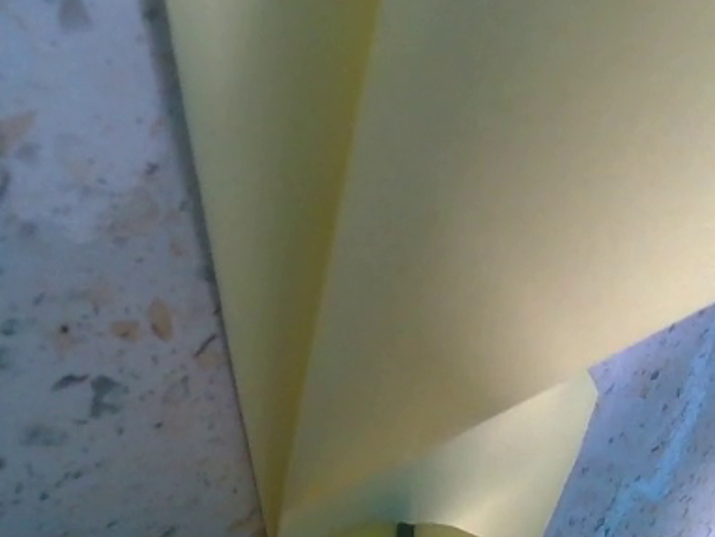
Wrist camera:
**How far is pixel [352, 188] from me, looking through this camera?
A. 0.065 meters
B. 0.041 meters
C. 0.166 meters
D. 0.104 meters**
A. 0.065 meters

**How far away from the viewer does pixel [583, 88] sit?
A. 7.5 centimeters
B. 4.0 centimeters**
A. 7.5 centimeters

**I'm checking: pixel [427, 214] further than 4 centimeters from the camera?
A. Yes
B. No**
A. Yes

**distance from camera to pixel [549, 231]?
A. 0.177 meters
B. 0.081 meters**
B. 0.081 meters

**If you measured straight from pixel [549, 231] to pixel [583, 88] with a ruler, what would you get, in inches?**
0.6 inches.

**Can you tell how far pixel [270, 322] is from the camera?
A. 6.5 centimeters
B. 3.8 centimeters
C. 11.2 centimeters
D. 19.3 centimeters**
A. 6.5 centimeters

